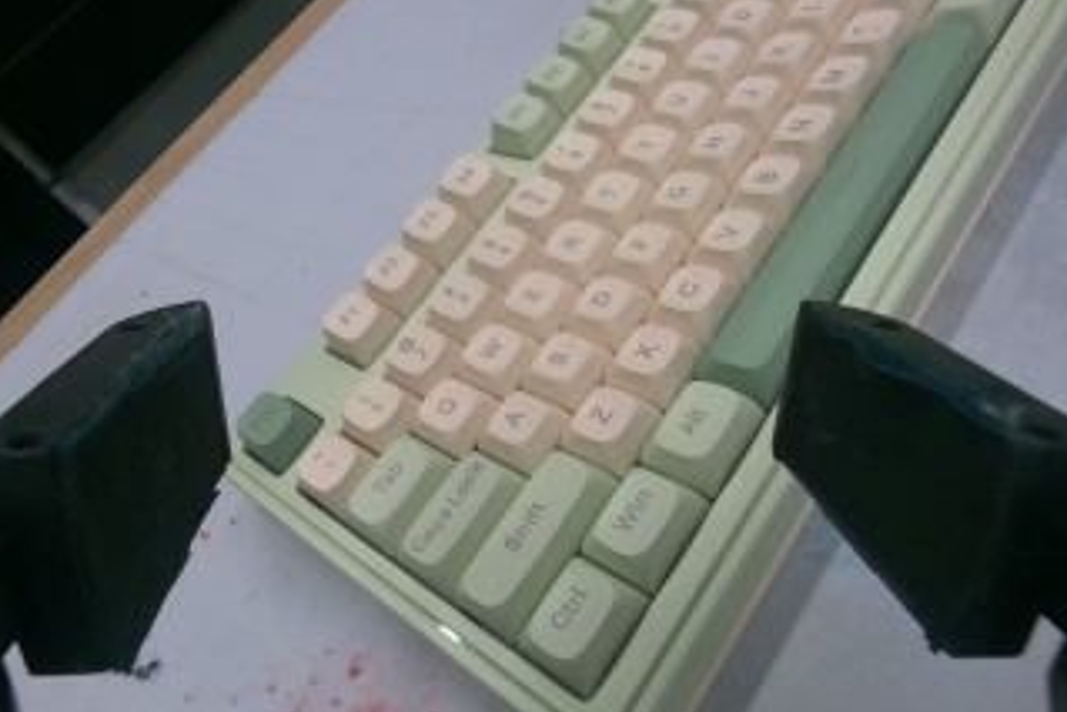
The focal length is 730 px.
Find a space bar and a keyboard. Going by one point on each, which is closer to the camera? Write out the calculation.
Space bar: pixel (827, 242), depth: about 16.3 cm
Keyboard: pixel (734, 165), depth: about 18.9 cm
Depths: 16.3 < 18.9
Closer to the camera: space bar
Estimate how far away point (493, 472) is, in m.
0.17
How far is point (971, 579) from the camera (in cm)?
7.2
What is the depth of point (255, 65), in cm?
51.2
